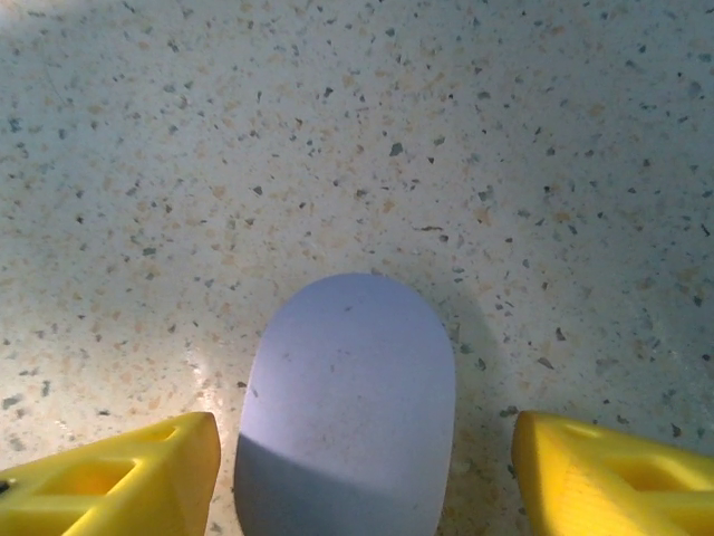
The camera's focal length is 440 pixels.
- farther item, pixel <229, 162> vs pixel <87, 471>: pixel <229, 162>
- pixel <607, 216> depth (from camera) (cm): 10.9
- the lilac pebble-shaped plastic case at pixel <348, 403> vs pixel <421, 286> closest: lilac pebble-shaped plastic case at pixel <348, 403>
